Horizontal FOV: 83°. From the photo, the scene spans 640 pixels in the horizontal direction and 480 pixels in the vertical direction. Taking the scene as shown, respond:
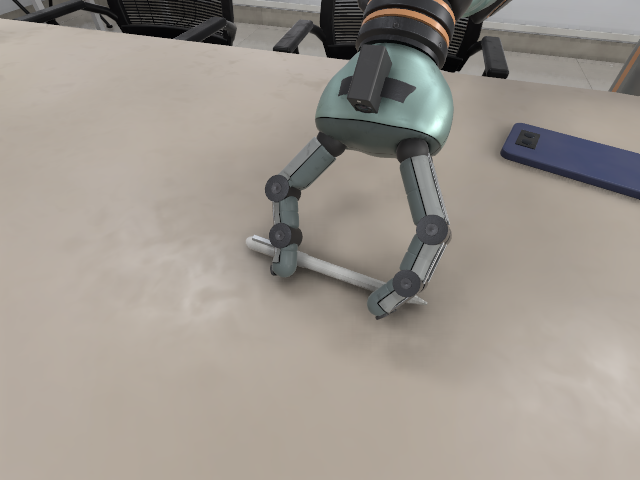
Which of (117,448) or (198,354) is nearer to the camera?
(117,448)

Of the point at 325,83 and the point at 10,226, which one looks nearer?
the point at 10,226

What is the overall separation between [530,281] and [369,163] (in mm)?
184

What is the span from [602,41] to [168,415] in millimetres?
3362

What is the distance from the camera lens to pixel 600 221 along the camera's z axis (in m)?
0.314

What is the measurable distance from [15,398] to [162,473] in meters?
0.102

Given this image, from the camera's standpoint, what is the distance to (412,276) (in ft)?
0.677

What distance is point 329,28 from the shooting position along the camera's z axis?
45.31 inches

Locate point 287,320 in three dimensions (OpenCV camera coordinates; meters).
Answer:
(-0.022, 0.055, 0.244)

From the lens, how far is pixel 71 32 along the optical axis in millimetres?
633

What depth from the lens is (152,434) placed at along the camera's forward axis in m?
0.195

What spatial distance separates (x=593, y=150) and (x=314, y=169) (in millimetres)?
318

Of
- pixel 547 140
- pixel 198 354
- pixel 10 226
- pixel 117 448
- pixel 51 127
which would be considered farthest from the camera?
pixel 51 127

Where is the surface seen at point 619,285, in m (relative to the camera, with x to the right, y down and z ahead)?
(0.222, 0.034, 0.267)

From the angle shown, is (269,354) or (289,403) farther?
(269,354)

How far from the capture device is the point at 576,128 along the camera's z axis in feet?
1.386

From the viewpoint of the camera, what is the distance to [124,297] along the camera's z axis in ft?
0.837

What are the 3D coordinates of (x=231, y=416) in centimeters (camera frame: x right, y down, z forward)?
(-5.0, 9.9, 20.2)

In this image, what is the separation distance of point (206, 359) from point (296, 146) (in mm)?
247

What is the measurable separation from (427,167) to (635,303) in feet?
0.622

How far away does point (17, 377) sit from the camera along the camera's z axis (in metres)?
0.215

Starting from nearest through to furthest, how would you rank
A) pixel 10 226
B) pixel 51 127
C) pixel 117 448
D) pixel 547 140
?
pixel 117 448
pixel 10 226
pixel 547 140
pixel 51 127

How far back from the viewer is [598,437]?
0.643ft
